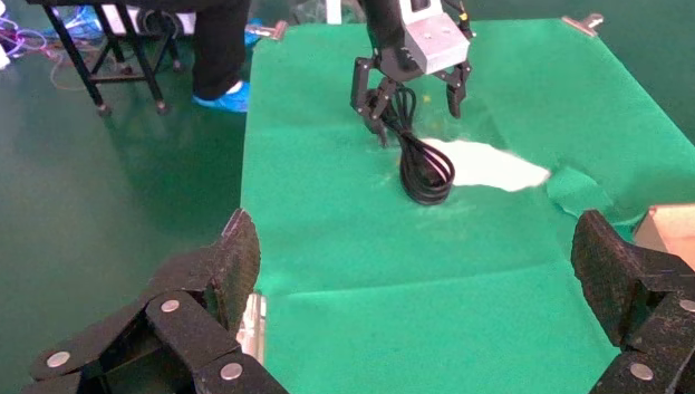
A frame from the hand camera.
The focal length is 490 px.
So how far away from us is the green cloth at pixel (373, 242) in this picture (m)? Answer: By my estimate, the green cloth at pixel (373, 242) is 0.502 m from the camera.
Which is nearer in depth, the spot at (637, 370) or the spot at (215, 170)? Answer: Depth-wise, of the spot at (637, 370) and the spot at (215, 170), the nearer is the spot at (637, 370).
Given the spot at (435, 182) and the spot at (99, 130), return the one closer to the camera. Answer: In this photo, of the spot at (435, 182) and the spot at (99, 130), the one closer to the camera is the spot at (435, 182).
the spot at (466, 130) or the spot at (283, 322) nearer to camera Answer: Between the spot at (466, 130) and the spot at (283, 322), the one more in the foreground is the spot at (283, 322).
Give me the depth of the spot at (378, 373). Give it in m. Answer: The z-distance from the camera to the spot at (378, 373) is 0.407 m.
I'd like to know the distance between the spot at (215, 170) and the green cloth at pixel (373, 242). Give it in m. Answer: The direct distance between the spot at (215, 170) and the green cloth at pixel (373, 242) works out to 1.053 m.
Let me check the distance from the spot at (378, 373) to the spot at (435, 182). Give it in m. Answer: Going straight from the spot at (378, 373) to the spot at (435, 182) covers 0.224 m.
